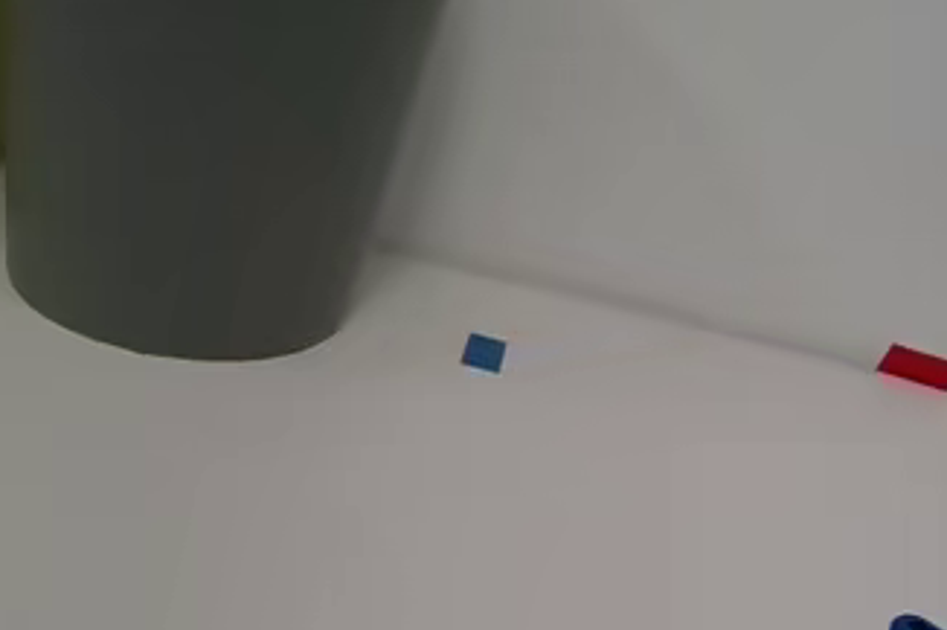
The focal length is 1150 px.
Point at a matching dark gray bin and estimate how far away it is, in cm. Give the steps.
Pixel: (216, 36)
Opposite edges: (3, 9), (406, 112)
Apparent span = √((406 − 3)² + (112 − 9)²) = 416 px
True span ≈ 16.1 cm
Depth = focal length × true span ÷ apparent span = 1150 × 16.1 ÷ 416 = 44.5 cm
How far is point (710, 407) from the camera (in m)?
0.557
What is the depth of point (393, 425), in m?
0.466
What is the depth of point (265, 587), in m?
0.353
